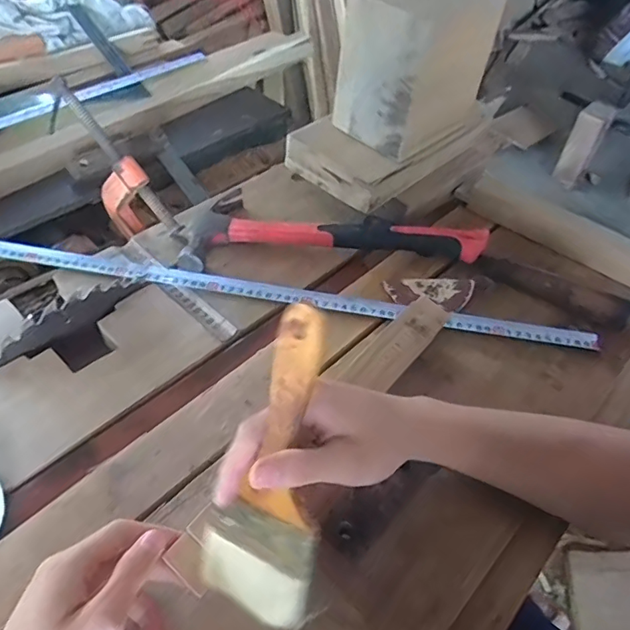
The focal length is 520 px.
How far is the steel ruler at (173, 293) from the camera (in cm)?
54.8
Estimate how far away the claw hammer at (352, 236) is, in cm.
58.4
